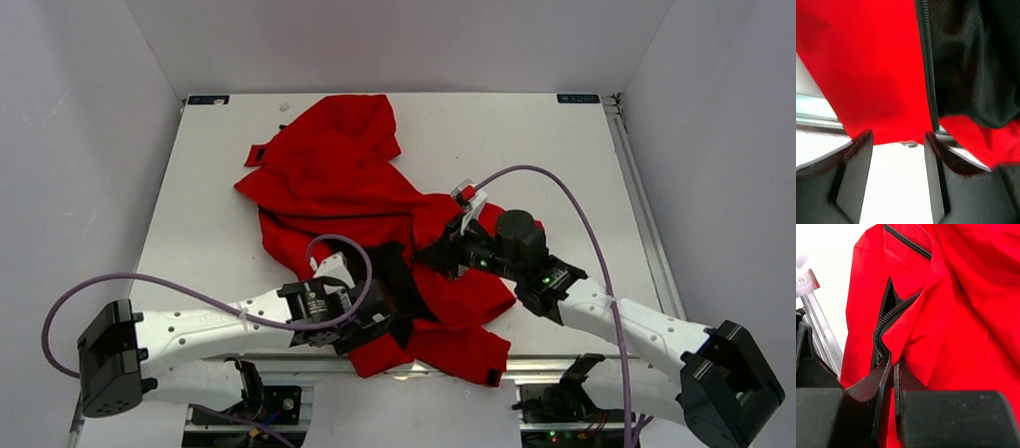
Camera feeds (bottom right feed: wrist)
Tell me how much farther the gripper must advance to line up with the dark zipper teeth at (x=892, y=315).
Roughly 3 cm.
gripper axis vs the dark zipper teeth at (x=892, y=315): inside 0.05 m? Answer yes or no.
Yes.
